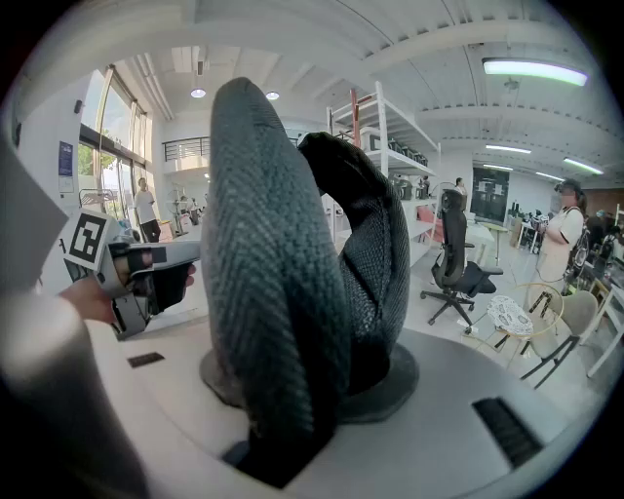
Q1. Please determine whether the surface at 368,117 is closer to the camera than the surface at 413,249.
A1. Yes.

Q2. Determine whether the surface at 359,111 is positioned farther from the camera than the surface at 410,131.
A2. No.

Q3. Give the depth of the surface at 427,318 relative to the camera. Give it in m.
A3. Approx. 1.17 m.

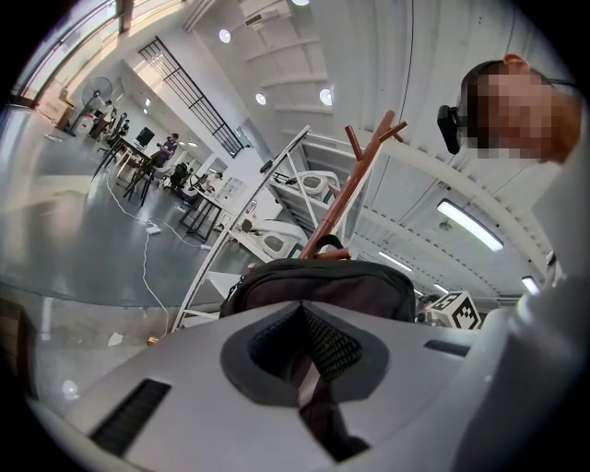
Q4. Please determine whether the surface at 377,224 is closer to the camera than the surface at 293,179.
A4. No.

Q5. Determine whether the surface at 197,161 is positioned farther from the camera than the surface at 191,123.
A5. Yes.

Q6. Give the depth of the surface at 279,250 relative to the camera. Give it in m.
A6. Approx. 0.79 m.

